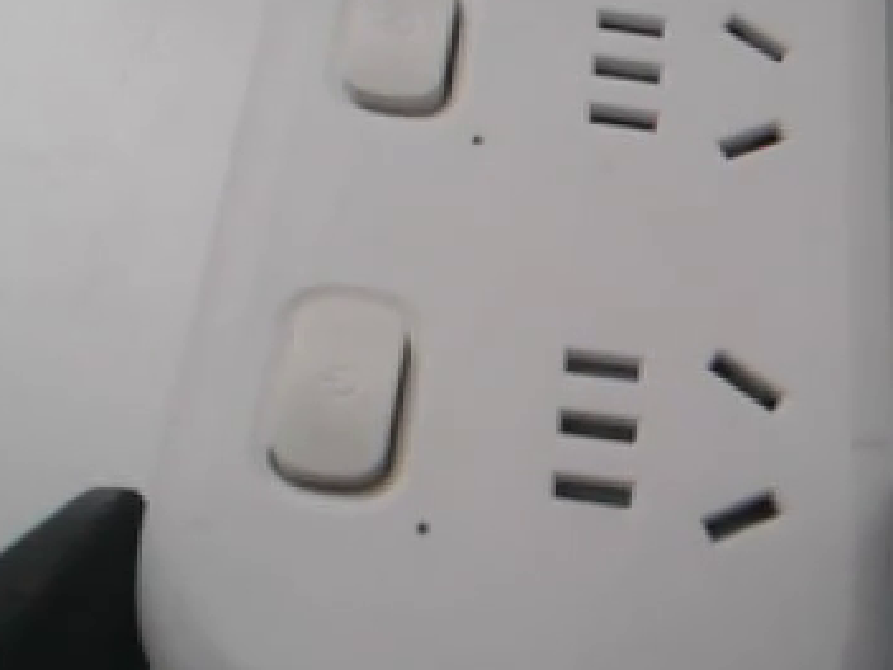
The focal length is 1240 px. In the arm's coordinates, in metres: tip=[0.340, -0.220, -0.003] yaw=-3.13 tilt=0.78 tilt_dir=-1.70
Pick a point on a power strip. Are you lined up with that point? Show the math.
Power strip: pixel (567, 247)
Where the gripper would land if lowered vertically: (527, 623)
Gap right in the picture ≈ 0.003 m
Gap up in the picture ≈ 0.036 m
Picture right, in the arm's axes = (cos(yaw), sin(yaw)) = (cos(-3.13), sin(-3.13)) = (-1.000, -0.012)
Picture up, in the arm's axes = (-sin(yaw), cos(yaw)) = (0.012, -1.000)
Move = gap right × picture right + gap up × picture up = 0.003 × (-1.000, -0.012) + 0.036 × (0.012, -1.000) = (-0.003, -0.036) m
Target = tip + move = (0.340, -0.220) + (-0.003, -0.036) = (0.337, -0.256) m
Length of the move = √((-0.003)² + (-0.036)²) = 0.036 m
Lined up (within 0.02 m)? 0.036 ≥ 0.02, so no
